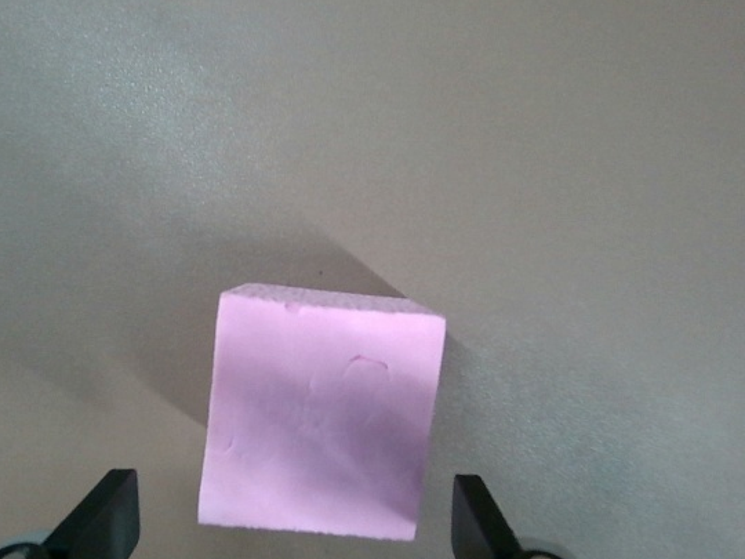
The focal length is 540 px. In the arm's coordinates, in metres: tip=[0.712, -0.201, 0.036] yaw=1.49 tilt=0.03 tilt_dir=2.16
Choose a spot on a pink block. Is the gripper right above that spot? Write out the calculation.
Pink block: at (327, 376)
Spot straight below the gripper: (296, 500)
Error right in the image ≈ 0.011 m
Error up in the image ≈ 0.043 m
Image right, in the arm's axes = (cos(yaw), sin(yaw)) = (cos(1.49), sin(1.49)) = (0.081, 0.997)
Image up, in the arm's axes = (-sin(yaw), cos(yaw)) = (-0.997, 0.081)
Move = error right × image right + error up × image up = 0.011 × (0.081, 0.997) + 0.043 × (-0.997, 0.081) = (-0.042, 0.014) m
Target = tip + move = (0.712, -0.201) + (-0.042, 0.014) = (0.670, -0.187) m
Distance to move = √((-0.042)² + 0.014²) = 0.044 m
Lined up (within 0.02 m)? 0.044 ≥ 0.02, so no
